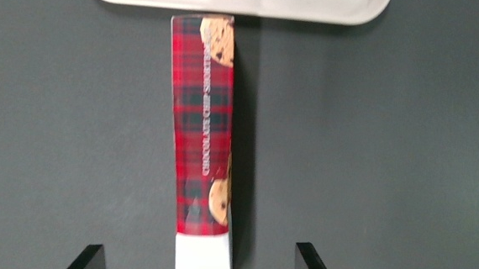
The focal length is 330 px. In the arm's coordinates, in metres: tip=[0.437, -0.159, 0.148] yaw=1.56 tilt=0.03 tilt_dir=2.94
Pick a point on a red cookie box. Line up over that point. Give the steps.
Red cookie box: at (202, 170)
Spot straight below the gripper: (202, 209)
Gap right in the picture: about 0.001 m
Gap up in the picture: about 0.026 m
Picture right, in the arm's axes = (cos(yaw), sin(yaw)) = (cos(1.56), sin(1.56)) = (0.011, 1.000)
Picture up, in the arm's axes = (-sin(yaw), cos(yaw)) = (-1.000, 0.011)
Move = gap right * picture right + gap up * picture up = 0.001 * (0.011, 1.000) + 0.026 * (-1.000, 0.011) = (-0.026, 0.001) m
Goal = tip + move = (0.437, -0.159) + (-0.026, 0.001) = (0.411, -0.158) m
Distance to move = sqrt((-0.026)^2 + 0.001^2) = 0.026 m
Lined up before the move (within 0.02 m)? 0.026 >= 0.02, so no
